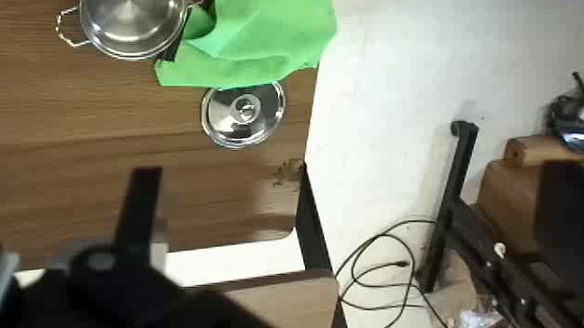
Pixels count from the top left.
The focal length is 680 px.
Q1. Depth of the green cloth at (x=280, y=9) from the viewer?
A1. It's roughly 669 millimeters from the lens.

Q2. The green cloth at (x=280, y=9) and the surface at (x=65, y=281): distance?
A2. 577 millimeters

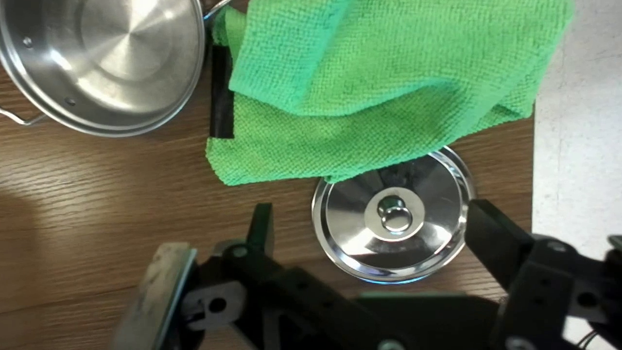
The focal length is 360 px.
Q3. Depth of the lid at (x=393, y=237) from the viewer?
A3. It's roughly 227 millimeters from the lens.

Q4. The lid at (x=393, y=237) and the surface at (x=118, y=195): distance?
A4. 178 millimeters

